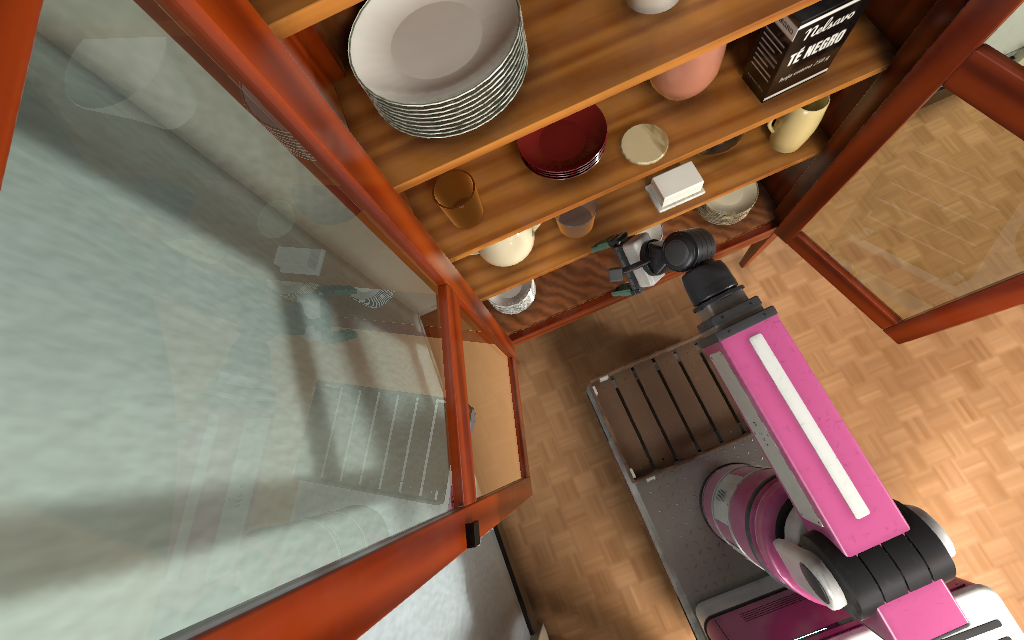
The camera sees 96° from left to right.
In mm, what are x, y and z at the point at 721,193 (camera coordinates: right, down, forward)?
(503, -304, 1102)

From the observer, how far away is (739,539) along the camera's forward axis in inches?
39.21

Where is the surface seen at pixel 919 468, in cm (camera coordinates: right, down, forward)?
(132.5, 48.3, 149.2)

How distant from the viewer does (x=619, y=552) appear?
5.166 ft

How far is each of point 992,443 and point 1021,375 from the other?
0.255 metres

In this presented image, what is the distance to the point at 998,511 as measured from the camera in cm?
142.8

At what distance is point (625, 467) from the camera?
1.367m

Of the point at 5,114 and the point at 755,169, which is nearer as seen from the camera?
the point at 5,114

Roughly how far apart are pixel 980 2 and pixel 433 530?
40.84 inches

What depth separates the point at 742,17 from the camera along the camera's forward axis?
618 mm

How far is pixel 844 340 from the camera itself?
163.0 centimetres

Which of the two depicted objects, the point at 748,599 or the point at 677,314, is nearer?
the point at 748,599

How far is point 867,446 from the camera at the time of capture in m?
1.533

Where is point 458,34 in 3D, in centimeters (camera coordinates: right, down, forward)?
(-7.0, -37.5, 60.4)

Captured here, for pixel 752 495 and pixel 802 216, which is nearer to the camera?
pixel 752 495

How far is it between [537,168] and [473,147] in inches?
9.81

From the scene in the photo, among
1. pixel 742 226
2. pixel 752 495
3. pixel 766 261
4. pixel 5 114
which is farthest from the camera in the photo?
pixel 766 261

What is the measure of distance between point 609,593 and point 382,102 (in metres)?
1.615

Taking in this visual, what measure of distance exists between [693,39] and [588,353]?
4.125 ft

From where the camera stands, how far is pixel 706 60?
77.9 cm

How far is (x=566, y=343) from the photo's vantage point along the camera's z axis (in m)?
1.795

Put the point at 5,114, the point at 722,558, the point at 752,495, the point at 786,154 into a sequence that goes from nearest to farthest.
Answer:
the point at 5,114, the point at 752,495, the point at 786,154, the point at 722,558

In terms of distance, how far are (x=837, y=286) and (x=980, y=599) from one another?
77.2 cm
